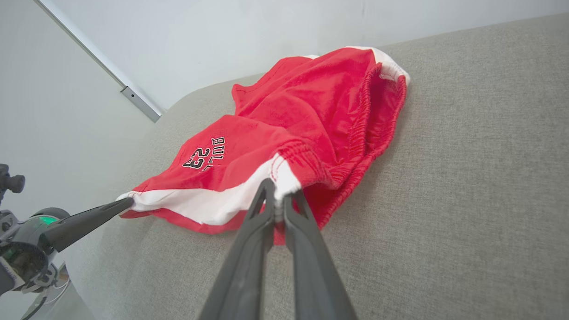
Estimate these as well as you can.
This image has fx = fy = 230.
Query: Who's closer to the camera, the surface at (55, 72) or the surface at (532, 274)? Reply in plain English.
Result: The surface at (532, 274) is closer.
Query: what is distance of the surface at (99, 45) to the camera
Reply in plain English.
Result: Depth: 893 millimeters.
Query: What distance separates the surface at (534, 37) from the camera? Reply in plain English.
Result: About 199 millimeters from the camera.
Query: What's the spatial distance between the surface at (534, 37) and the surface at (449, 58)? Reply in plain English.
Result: ~74 millimeters
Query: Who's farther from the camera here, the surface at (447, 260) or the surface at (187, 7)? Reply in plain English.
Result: I'd go with the surface at (187, 7).
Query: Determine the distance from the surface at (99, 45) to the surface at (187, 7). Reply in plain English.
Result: The distance is about 578 millimeters.
